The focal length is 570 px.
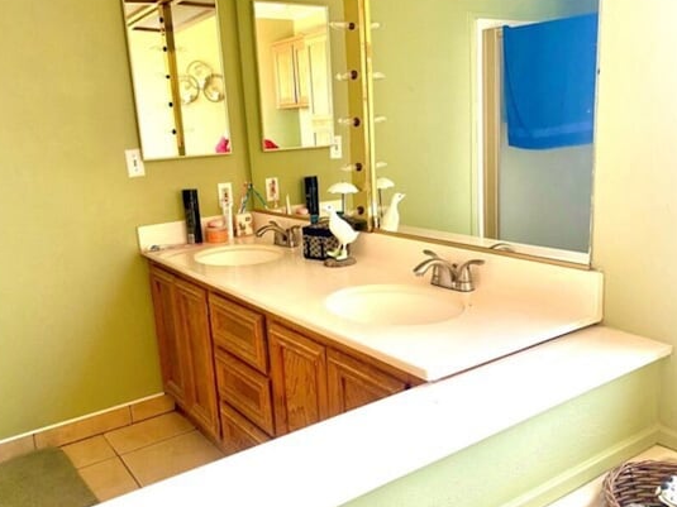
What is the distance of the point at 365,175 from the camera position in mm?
2163

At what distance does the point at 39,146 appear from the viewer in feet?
7.63

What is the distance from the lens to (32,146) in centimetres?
231

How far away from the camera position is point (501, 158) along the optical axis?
179 cm

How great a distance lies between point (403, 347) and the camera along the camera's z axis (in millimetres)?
1298

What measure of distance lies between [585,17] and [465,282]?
759mm

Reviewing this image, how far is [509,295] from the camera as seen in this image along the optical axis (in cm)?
163

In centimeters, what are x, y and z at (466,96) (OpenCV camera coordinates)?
(42, -51, 187)

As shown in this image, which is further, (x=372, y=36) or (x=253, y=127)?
(x=253, y=127)

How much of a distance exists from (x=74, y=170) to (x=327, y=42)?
120 cm

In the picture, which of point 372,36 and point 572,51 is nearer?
point 572,51

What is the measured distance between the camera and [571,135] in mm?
1485

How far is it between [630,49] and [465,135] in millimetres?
669

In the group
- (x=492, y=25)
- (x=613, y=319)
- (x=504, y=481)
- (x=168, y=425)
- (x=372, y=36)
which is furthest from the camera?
(x=168, y=425)

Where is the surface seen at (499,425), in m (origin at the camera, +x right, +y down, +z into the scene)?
(0.30, 0.32, 1.06)

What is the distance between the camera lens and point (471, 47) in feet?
6.05

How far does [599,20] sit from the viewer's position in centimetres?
133

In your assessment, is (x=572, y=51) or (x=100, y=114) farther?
(x=100, y=114)

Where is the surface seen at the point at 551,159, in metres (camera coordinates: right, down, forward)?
(0.58, -0.26, 1.58)

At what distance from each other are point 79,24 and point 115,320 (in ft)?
4.23

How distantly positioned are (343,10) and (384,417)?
1618 millimetres

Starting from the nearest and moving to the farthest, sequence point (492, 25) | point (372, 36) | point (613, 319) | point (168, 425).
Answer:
point (613, 319) < point (492, 25) < point (372, 36) < point (168, 425)

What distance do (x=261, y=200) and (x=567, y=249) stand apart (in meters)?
1.73
